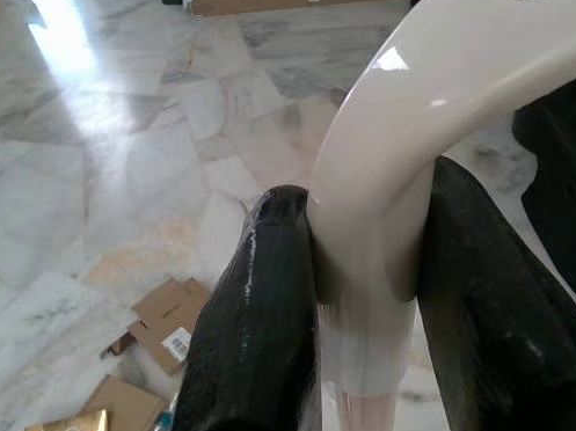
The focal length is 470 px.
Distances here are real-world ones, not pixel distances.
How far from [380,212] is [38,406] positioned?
3.052ft

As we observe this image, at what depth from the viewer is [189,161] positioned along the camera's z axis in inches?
49.50

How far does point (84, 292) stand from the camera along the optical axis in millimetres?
978

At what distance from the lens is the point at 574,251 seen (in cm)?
85.9

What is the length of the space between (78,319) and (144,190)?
0.371 metres

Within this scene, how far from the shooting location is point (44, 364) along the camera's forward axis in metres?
0.874

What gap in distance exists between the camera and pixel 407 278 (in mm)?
81

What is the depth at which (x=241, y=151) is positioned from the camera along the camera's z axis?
126.6cm

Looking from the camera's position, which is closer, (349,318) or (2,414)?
(349,318)

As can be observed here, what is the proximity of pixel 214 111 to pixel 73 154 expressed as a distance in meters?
0.412

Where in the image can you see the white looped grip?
(461, 66)

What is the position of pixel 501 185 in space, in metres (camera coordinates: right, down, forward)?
(0.508, -0.071, 1.087)

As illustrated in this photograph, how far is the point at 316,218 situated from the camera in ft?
0.246

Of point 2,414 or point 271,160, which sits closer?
point 2,414

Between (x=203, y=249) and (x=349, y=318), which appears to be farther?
(x=203, y=249)

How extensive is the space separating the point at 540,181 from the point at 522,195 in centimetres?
8.6

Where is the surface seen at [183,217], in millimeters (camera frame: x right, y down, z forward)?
(-242, 3, 1108)

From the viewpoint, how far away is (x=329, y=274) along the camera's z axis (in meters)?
0.079
